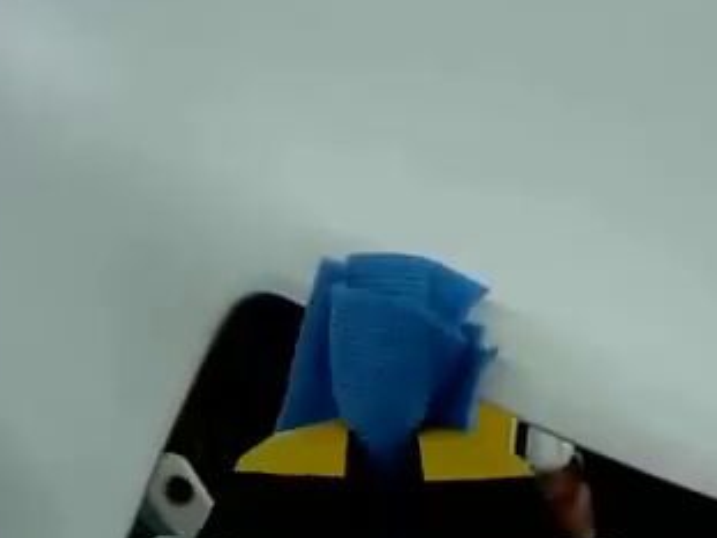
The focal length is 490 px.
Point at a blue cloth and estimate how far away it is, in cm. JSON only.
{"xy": [390, 359], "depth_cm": 10.4}
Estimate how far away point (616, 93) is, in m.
0.14
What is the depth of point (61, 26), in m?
0.23
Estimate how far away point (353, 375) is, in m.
0.10
